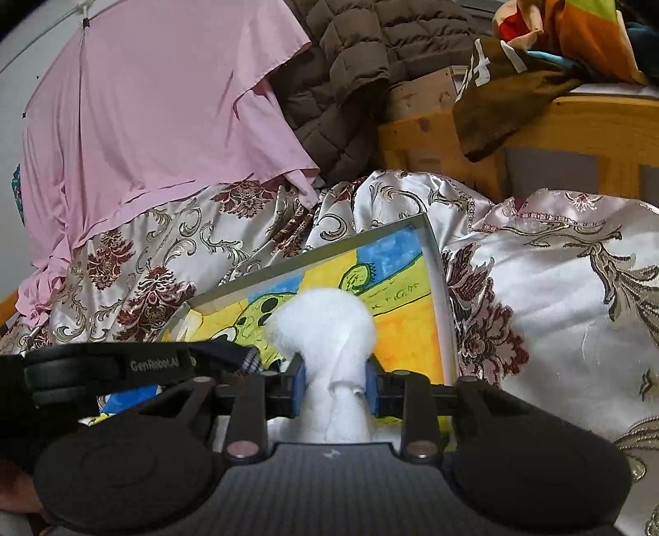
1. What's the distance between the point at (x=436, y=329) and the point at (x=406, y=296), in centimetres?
Estimated: 5.1 cm.
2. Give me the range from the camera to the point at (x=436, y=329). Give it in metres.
0.201 m or so.
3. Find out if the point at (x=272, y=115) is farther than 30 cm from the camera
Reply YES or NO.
YES
